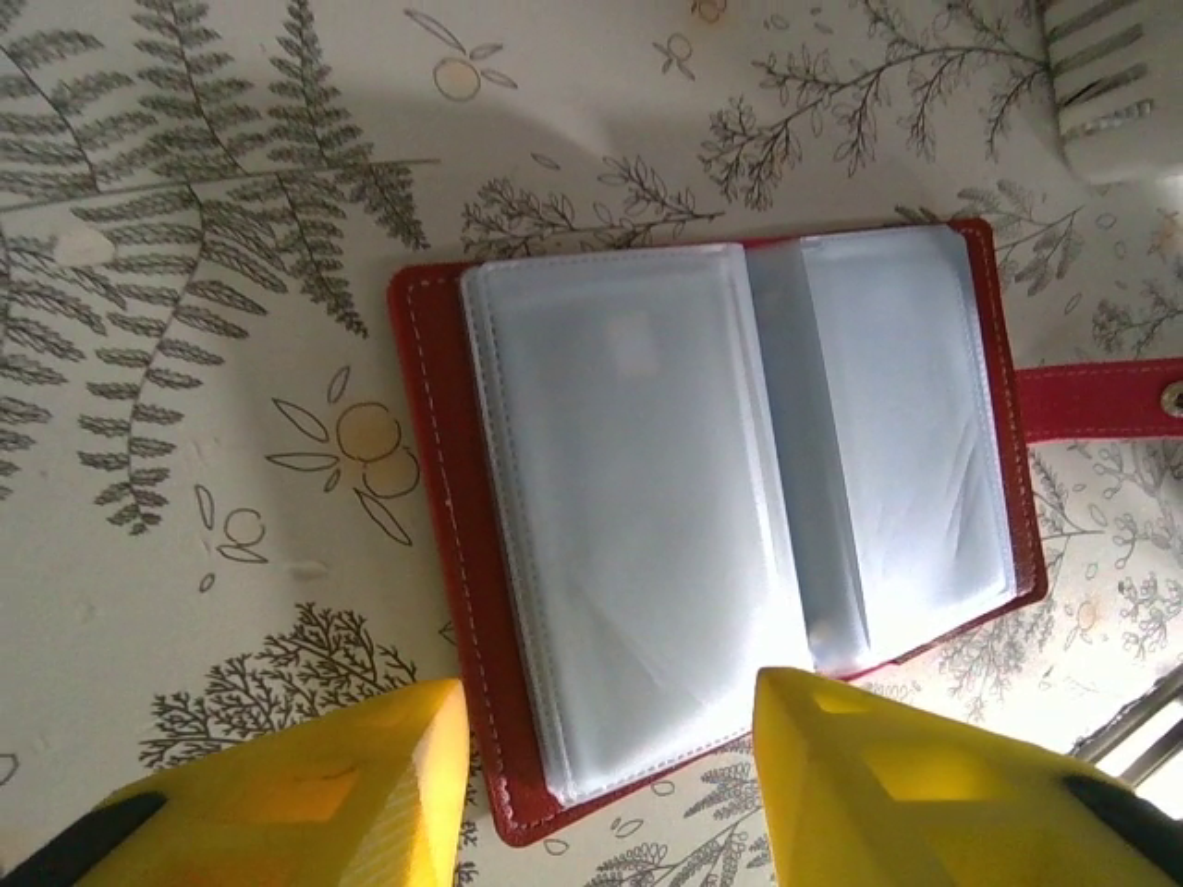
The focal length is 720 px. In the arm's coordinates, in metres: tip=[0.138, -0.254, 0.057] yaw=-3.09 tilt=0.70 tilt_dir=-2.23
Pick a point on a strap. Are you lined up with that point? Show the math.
Strap: at (1122, 398)
Where the gripper would land if it went straight down: (517, 656)
Offset right in the image ≈ 0.168 m
Offset up in the image ≈ 0.050 m
Image right, in the arm's axes = (cos(yaw), sin(yaw)) = (cos(-3.09), sin(-3.09)) = (-0.999, -0.052)
Image up, in the arm's axes = (-sin(yaw), cos(yaw)) = (0.052, -0.999)
Move = offset right × image right + offset up × image up = 0.168 × (-0.999, -0.052) + 0.050 × (0.052, -0.999) = (-0.165, -0.059) m
Target = tip + move = (0.138, -0.254) + (-0.165, -0.059) = (-0.027, -0.313) m
Distance to move = √((-0.165)² + (-0.059)²) = 0.175 m
Lined up (within 0.02 m)? 0.175 ≥ 0.02, so no
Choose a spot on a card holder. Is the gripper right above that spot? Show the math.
Card holder: at (618, 364)
Where the gripper would land if it went straight down: (517, 656)
Offset right in the image ≈ 0.018 m
Offset up in the image ≈ 0.050 m
Image right, in the arm's axes = (cos(yaw), sin(yaw)) = (cos(-3.09), sin(-3.09)) = (-0.999, -0.052)
Image up, in the arm's axes = (-sin(yaw), cos(yaw)) = (0.052, -0.999)
Move = offset right × image right + offset up × image up = 0.018 × (-0.999, -0.052) + 0.050 × (0.052, -0.999) = (-0.015, -0.051) m
Target = tip + move = (0.138, -0.254) + (-0.015, -0.051) = (0.123, -0.305) m
Distance to move = √((-0.015)² + (-0.051)²) = 0.053 m
Lined up (within 0.02 m)? 0.053 ≥ 0.02, so no
